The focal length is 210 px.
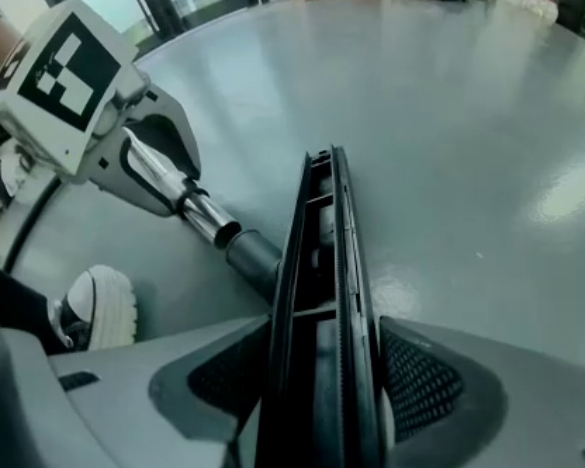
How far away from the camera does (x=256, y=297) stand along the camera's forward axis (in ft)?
0.665

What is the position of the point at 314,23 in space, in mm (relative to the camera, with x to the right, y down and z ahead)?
(49, -784, 576)

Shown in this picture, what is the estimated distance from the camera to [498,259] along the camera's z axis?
141 mm

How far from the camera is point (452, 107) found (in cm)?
23.0

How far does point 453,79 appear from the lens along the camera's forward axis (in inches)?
10.14

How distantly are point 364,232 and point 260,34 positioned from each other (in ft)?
2.981

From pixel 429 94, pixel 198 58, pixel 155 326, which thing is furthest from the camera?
pixel 198 58

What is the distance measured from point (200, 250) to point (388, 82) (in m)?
0.396

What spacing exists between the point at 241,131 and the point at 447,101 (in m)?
0.338

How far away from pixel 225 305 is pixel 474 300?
0.752 ft

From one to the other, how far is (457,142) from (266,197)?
252 millimetres

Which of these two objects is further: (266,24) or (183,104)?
(266,24)

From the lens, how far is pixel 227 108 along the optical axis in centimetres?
37.8

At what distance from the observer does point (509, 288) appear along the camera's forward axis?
12.8 cm

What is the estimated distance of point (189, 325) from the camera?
210 millimetres

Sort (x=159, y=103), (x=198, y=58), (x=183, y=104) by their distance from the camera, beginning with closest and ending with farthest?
(x=159, y=103) → (x=183, y=104) → (x=198, y=58)

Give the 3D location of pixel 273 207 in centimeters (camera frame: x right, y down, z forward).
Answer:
(-2.2, -3.0, 23.9)

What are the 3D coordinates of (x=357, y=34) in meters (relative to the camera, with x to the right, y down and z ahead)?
(0.165, -0.568, 0.435)

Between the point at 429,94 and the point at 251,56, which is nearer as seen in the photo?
the point at 429,94

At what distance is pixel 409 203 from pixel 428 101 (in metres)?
0.201

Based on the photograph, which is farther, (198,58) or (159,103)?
(198,58)

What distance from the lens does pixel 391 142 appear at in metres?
0.231

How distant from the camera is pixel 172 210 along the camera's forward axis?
0.721 ft
